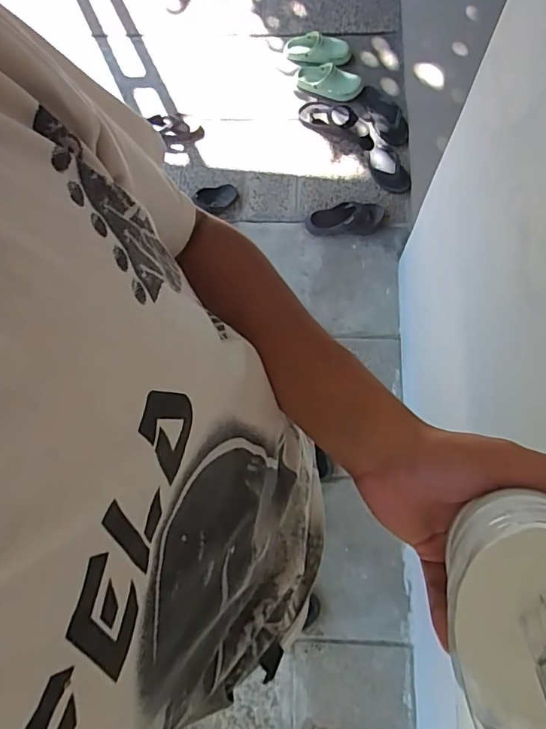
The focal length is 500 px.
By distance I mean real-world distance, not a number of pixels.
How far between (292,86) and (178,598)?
6.262 ft

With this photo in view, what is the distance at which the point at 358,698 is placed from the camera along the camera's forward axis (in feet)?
4.736

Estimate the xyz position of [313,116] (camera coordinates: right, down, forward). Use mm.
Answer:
(153, -920, 1690)

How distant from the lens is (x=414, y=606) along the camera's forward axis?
144.2 centimetres

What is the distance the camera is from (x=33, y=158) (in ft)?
0.654

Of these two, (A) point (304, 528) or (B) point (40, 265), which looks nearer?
(B) point (40, 265)

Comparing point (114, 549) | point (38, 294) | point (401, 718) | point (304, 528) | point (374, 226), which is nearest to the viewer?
point (38, 294)

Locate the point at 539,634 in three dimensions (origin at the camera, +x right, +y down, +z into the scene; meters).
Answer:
(0.119, 0.114, 0.237)

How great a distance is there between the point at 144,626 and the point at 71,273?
0.495 ft

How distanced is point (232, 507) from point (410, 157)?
5.484 feet

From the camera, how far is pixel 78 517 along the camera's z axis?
0.199m

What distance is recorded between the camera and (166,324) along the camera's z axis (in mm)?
244

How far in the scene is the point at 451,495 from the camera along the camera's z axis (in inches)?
11.97

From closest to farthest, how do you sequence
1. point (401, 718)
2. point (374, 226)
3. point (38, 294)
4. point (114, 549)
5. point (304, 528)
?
point (38, 294) < point (114, 549) < point (304, 528) < point (401, 718) < point (374, 226)

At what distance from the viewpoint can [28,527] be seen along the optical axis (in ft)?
0.596

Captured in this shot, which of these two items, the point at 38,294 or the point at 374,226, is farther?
the point at 374,226

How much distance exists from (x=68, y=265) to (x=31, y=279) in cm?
1.7

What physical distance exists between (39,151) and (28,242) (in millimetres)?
45

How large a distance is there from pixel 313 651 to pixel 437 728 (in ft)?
1.114

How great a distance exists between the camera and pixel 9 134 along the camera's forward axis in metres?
0.192

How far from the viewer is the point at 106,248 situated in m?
0.219

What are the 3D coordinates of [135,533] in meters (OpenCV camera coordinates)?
(-0.056, 0.067, 0.228)

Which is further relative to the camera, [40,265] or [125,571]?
[125,571]
